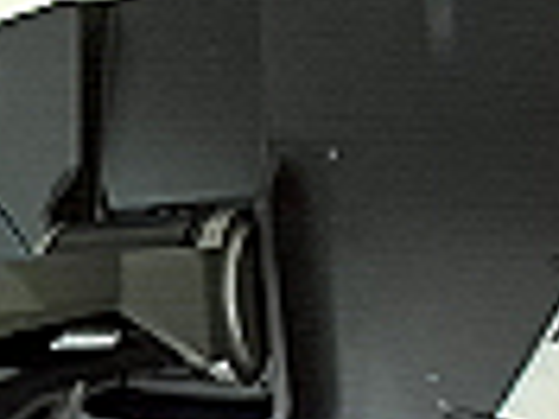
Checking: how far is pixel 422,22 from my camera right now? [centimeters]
approximately 43.0 centimeters
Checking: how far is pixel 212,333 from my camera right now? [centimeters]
approximately 35.8 centimeters
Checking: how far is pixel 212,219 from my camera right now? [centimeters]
approximately 39.2 centimeters
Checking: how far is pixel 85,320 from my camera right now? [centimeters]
approximately 28.1 centimeters
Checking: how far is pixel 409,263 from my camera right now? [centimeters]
approximately 42.2 centimeters
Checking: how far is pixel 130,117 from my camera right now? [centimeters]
approximately 54.3 centimeters
